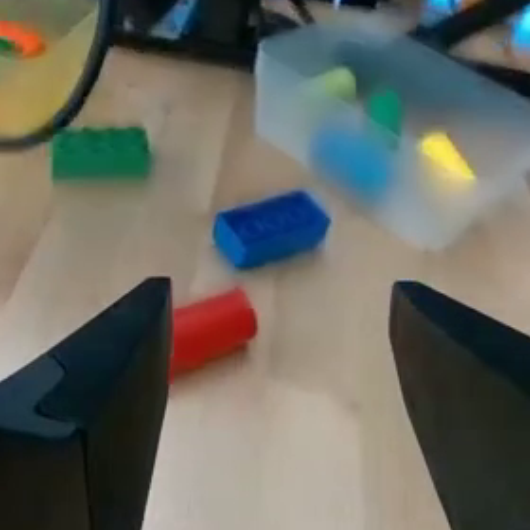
**Question:** Someone meant to say 'the right one' of the blue brick seen at 273,226 and the green brick seen at 103,154, as the camera sees them, but said 'the left one' by mistake. Which did they intend, the green brick seen at 103,154 or the blue brick seen at 273,226?
**Answer:** the blue brick

**Question:** After a quarter turn clockwise of the image, which of the green brick seen at 103,154 or the red cylinder seen at 209,326 lies closer to the right edge?
**Answer:** the green brick

**Question:** If the green brick seen at 103,154 were nudged slightly to the right in the image, would the gap between it and the blue brick seen at 273,226 in the photo shrink?
**Answer:** yes

**Question:** If you slide a sheet of paper up over the printed photo from its bottom edge, which of the green brick seen at 103,154 or the red cylinder seen at 209,326 gets hidden first?
**Answer:** the red cylinder

